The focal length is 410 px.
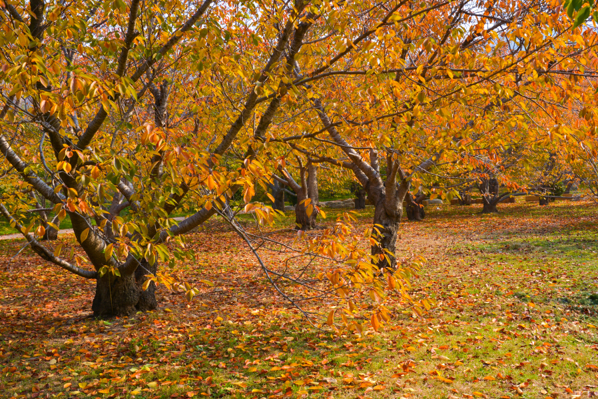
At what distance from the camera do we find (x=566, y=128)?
3.29 m

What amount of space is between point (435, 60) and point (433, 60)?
0.39 metres

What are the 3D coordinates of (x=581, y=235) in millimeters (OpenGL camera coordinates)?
(9338, -1186, -13363)

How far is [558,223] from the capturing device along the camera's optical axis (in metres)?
16.8

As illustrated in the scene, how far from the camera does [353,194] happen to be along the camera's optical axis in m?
36.7

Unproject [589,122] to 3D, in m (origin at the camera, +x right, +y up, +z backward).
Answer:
(2.62, 0.69, -3.64)

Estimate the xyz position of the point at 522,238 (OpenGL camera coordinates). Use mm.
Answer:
(7589, -1309, -13809)

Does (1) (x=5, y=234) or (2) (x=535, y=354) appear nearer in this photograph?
(2) (x=535, y=354)

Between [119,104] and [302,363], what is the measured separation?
12.9ft

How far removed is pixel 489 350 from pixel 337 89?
452 centimetres

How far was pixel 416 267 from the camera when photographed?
3535 millimetres

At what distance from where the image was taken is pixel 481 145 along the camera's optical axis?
218 inches

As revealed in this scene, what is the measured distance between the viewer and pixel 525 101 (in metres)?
5.48

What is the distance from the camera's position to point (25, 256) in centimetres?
1374

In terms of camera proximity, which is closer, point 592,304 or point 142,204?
point 142,204

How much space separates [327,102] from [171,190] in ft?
8.01

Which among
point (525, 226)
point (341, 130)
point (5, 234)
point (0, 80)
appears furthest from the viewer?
point (5, 234)

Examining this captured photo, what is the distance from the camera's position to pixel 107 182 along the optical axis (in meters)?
3.16

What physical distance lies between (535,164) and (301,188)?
35.9 feet

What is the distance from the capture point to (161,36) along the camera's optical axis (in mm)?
4753

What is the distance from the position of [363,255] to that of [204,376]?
269cm

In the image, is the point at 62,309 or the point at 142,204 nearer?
the point at 142,204

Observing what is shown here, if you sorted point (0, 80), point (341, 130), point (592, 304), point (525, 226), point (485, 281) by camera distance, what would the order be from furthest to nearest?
point (525, 226), point (485, 281), point (592, 304), point (341, 130), point (0, 80)
